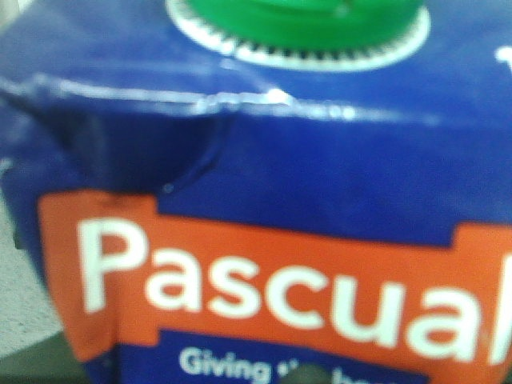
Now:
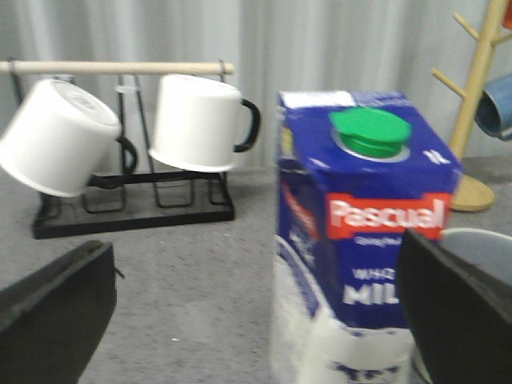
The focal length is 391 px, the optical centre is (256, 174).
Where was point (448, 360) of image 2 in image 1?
on the gripper
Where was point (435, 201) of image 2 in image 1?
moved
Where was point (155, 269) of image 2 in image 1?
hidden
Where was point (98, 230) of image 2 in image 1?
hidden
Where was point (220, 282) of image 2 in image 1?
hidden
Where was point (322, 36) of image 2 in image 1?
hidden
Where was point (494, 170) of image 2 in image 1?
out of view
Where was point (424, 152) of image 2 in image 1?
moved
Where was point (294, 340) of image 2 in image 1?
out of view
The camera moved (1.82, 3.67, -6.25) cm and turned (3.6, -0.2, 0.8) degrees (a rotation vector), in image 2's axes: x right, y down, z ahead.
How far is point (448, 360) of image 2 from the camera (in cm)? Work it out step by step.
Match in image 1: it moves with the camera, so can't triangulate
Depth by eye ≈ 7.8 cm
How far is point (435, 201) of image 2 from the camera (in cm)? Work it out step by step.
Match in image 1: it moved, so can't triangulate
Depth by eye ≈ 17.6 cm
